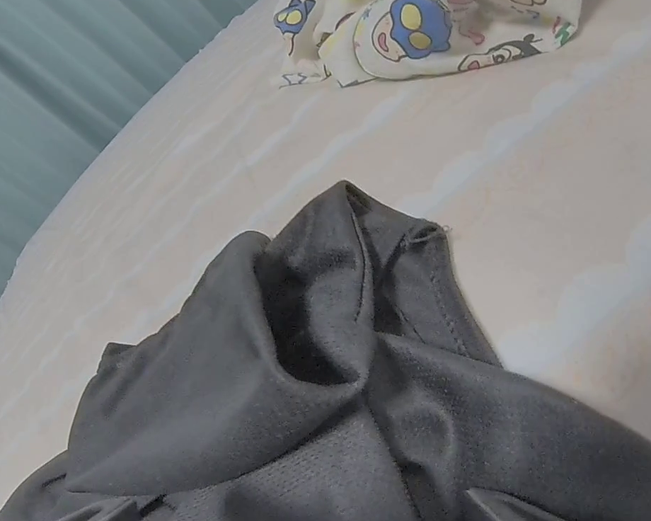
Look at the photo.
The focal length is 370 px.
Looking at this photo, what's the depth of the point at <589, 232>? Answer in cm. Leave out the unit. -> 10.6
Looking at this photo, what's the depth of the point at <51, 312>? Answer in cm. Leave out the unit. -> 40.0
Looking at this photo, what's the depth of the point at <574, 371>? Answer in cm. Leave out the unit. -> 8.6
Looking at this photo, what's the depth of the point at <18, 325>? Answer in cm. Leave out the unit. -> 52.1
